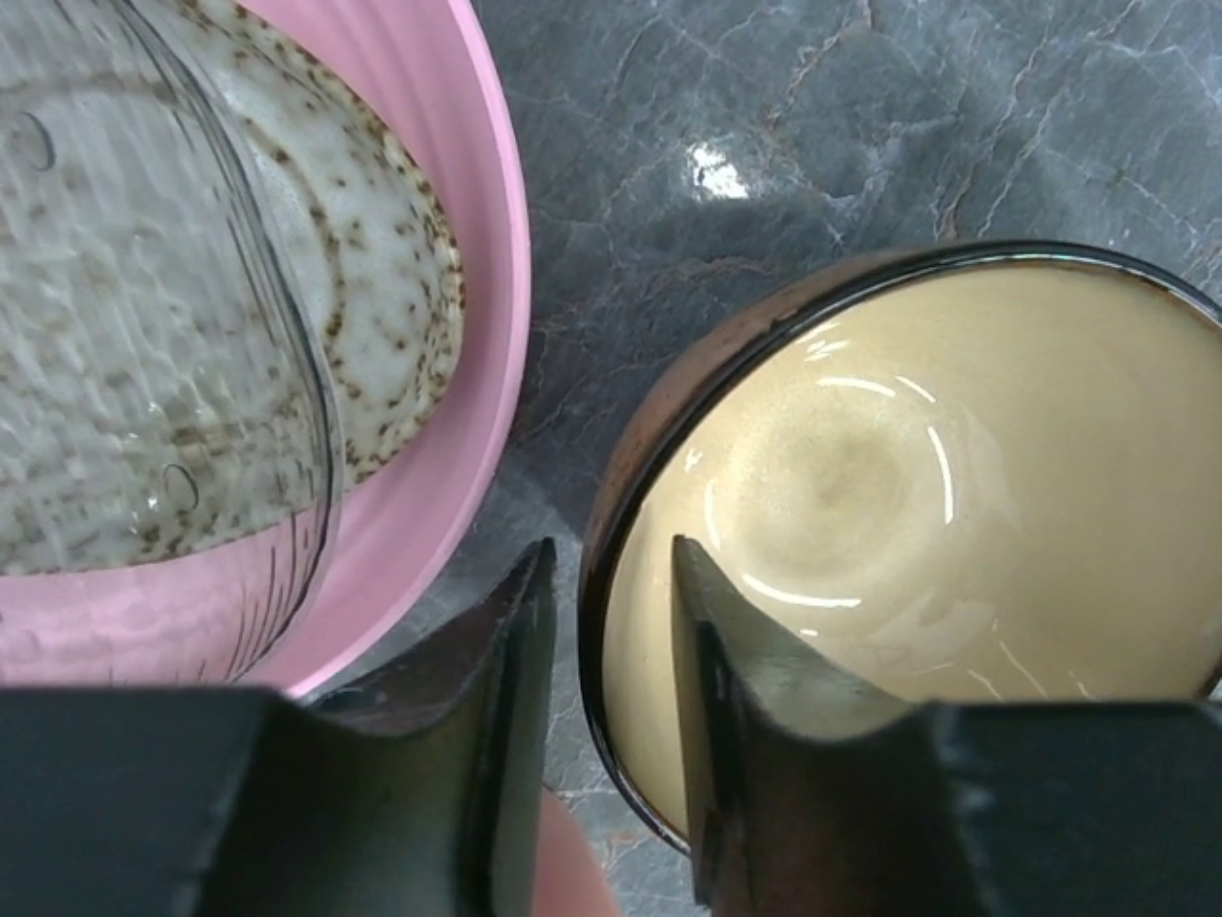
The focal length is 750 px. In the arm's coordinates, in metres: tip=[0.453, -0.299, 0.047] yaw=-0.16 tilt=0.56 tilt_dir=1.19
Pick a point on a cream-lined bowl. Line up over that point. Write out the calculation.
Cream-lined bowl: at (944, 457)
Where the gripper would land: (613, 554)
Offset right in the image ≈ 0.080 m
Offset up in the image ≈ 0.009 m
Image right, in the arm's axes = (cos(yaw), sin(yaw)) = (cos(-0.16), sin(-0.16)) = (0.987, -0.159)
Image up, in the arm's axes = (-sin(yaw), cos(yaw)) = (0.159, 0.987)
Move = offset right × image right + offset up × image up = 0.080 × (0.987, -0.159) + 0.009 × (0.159, 0.987) = (0.080, -0.004) m
Goal = tip + move = (0.453, -0.299) + (0.080, -0.004) = (0.533, -0.303) m
Length of the move = √(0.080² + (-0.004)²) = 0.080 m
Lined up already (within 0.02 m)? 0.080 ≥ 0.02, so no
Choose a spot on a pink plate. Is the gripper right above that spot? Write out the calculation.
Pink plate: at (413, 56)
Where the gripper would land: (613, 554)
Offset right in the image ≈ -0.032 m
Offset up in the image ≈ 0.089 m
Image right, in the arm's axes = (cos(yaw), sin(yaw)) = (cos(-0.16), sin(-0.16)) = (0.987, -0.159)
Image up, in the arm's axes = (-sin(yaw), cos(yaw)) = (0.159, 0.987)
Move = offset right × image right + offset up × image up = -0.032 × (0.987, -0.159) + 0.089 × (0.159, 0.987) = (-0.017, 0.093) m
Goal = tip + move = (0.453, -0.299) + (-0.017, 0.093) = (0.436, -0.206) m
Length of the move = √((-0.017)² + 0.093²) = 0.095 m
Lined up (within 0.02 m)? 0.095 ≥ 0.02, so no
